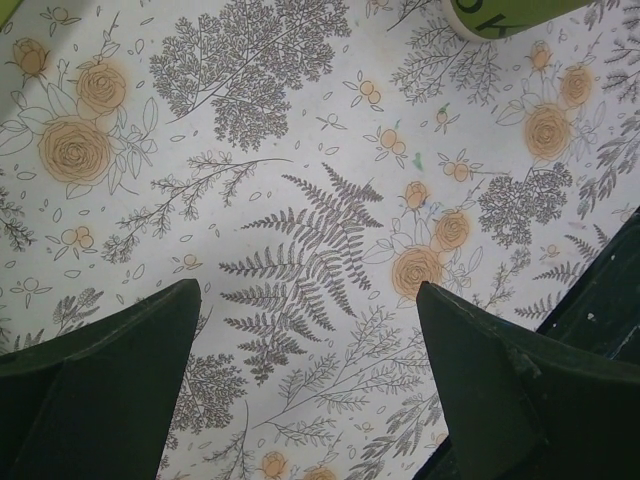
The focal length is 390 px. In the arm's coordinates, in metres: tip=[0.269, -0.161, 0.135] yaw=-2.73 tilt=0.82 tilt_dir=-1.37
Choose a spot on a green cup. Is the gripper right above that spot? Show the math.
Green cup: pixel (481, 20)
Spot straight below the gripper: (272, 255)
Offset right in the image ≈ 0.126 m
Offset up in the image ≈ 0.149 m
Image right, in the arm's axes = (cos(yaw), sin(yaw)) = (cos(-2.73), sin(-2.73)) = (-0.916, -0.400)
Image up, in the arm's axes = (-sin(yaw), cos(yaw)) = (0.400, -0.916)
Move = offset right × image right + offset up × image up = 0.126 × (-0.916, -0.400) + 0.149 × (0.400, -0.916) = (-0.056, -0.187) m
Goal = tip + move = (0.269, -0.161) + (-0.056, -0.187) = (0.213, -0.348) m
Length of the move = √((-0.056)² + (-0.187)²) = 0.195 m
Lined up (within 0.02 m)? 0.195 ≥ 0.02, so no
